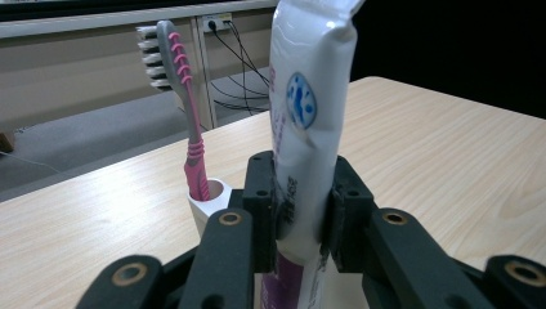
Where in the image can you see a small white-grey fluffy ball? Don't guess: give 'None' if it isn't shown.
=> None
At which pixel can you see the white toothpaste tube, and how far away, in centimeters? Don't guess: give 'None' if it isn't shown.
=> (303, 97), 6.4 cm
distance from camera to the small white holder? Answer in centimeters. Don't guess: give 'None' if it isn't shown.
=> The small white holder sits about 15.0 cm away.
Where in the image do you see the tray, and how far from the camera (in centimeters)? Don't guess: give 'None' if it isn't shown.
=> None
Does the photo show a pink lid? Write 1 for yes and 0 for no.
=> 0
distance camera the spot at pixel (99, 32)
Answer in centimeters.
=> I'd say 119.0 cm.
